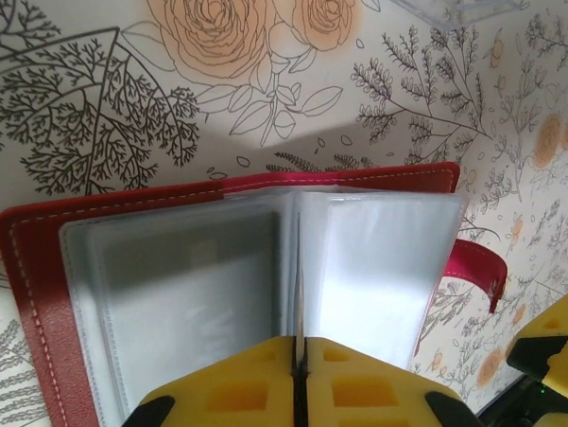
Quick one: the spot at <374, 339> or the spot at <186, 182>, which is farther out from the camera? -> the spot at <374, 339>
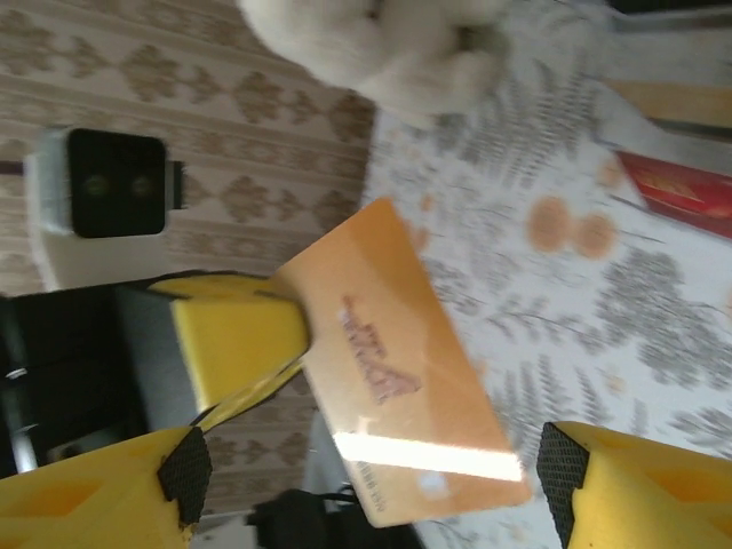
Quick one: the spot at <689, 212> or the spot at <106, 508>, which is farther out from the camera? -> the spot at <689, 212>
